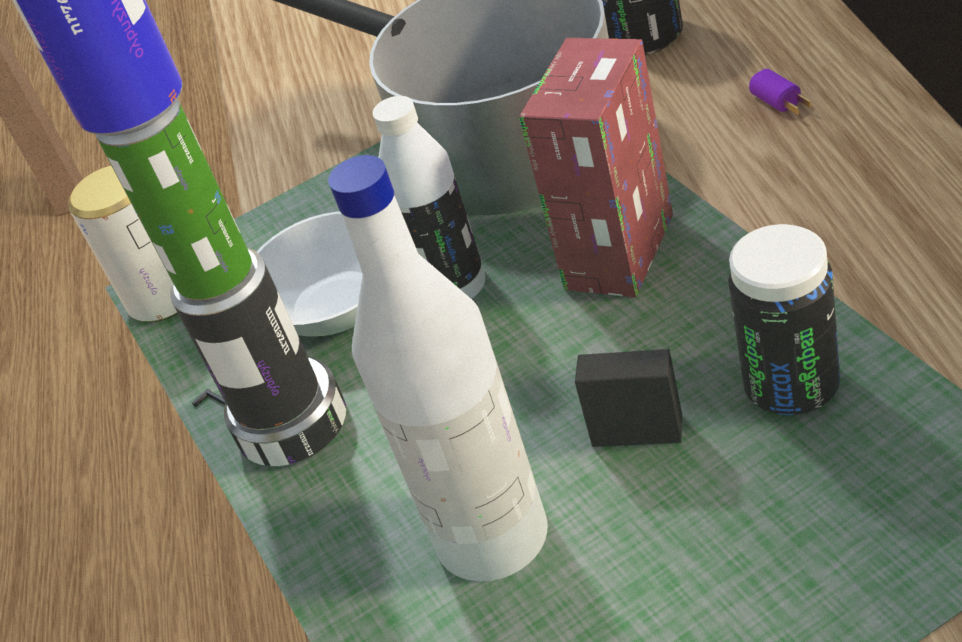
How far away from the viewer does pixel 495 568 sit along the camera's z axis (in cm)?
84.1

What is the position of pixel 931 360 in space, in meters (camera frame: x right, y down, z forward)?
(0.302, 0.026, 0.896)

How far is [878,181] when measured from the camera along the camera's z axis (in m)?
1.038

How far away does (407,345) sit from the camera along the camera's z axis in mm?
718

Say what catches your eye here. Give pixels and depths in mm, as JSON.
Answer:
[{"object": "plug", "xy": [777, 91], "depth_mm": 1118}, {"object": "bottle", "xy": [437, 390], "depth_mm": 732}]

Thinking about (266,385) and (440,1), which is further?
(440,1)

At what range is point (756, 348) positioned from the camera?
85.0 cm

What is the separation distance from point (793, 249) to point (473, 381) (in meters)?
0.227

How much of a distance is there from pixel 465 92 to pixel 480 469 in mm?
553

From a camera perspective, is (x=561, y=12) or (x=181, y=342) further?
(x=561, y=12)

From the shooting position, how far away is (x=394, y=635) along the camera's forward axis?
836mm

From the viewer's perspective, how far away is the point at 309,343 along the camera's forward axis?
105.6cm

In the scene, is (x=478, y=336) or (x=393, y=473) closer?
(x=478, y=336)

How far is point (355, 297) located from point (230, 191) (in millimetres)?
1597

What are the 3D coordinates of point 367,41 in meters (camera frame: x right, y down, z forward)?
(-0.117, -0.288, 1.377)

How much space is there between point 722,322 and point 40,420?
158.3cm

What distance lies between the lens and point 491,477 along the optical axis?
79.0cm

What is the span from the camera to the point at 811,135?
109.8 cm
